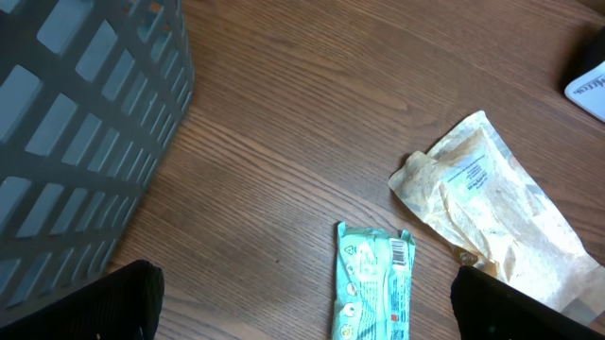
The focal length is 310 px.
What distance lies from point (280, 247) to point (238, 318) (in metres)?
0.077

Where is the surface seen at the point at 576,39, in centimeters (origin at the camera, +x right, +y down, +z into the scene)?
(35.7, -17.3, 39.9)

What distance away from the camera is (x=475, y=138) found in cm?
34.3

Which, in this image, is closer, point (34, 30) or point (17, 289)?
point (34, 30)

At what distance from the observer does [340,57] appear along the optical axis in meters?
0.356

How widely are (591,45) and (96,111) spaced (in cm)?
54.7

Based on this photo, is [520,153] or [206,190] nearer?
[206,190]

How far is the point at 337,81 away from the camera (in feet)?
1.147

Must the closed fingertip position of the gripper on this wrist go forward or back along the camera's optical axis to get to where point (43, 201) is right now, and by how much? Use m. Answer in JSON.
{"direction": "forward", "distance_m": 0.046}

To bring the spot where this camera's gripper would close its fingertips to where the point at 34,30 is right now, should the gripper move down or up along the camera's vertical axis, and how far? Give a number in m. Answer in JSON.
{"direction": "up", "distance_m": 0.080}

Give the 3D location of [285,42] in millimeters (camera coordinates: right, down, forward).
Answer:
(-21, -147, 352)

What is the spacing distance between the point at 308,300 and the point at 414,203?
14.1 centimetres

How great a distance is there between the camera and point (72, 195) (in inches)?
6.40

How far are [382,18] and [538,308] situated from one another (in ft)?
1.237

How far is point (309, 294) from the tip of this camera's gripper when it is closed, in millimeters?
227

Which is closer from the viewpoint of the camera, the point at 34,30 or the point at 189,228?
the point at 34,30

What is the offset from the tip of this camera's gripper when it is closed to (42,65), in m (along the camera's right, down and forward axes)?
(-0.093, -0.072, 0.014)

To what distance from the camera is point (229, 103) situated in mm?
331

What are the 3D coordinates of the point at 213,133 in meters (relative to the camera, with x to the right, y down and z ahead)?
(-0.095, -0.039, 0.323)

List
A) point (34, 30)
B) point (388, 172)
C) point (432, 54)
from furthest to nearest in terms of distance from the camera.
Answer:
point (432, 54) → point (388, 172) → point (34, 30)

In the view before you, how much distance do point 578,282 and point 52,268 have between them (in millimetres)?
460

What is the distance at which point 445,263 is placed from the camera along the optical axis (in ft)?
1.066

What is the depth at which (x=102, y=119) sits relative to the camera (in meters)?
0.160

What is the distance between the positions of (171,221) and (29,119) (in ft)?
0.665

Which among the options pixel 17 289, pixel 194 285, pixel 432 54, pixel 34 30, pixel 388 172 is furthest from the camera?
pixel 432 54

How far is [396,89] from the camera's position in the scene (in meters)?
0.356

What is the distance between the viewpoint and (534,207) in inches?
11.60
